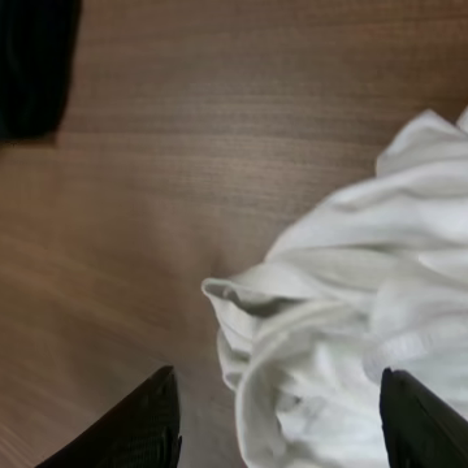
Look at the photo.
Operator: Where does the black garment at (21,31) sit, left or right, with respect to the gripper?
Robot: left
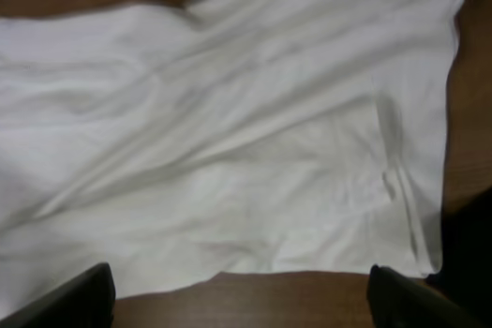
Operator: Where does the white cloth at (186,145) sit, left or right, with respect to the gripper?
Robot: left
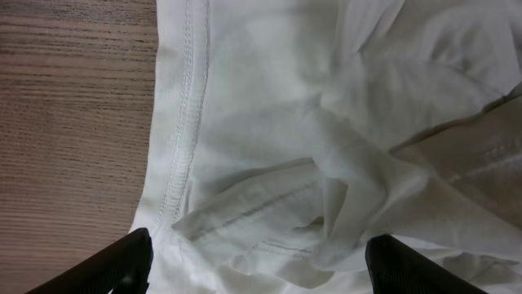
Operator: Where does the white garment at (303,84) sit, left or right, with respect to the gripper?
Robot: right
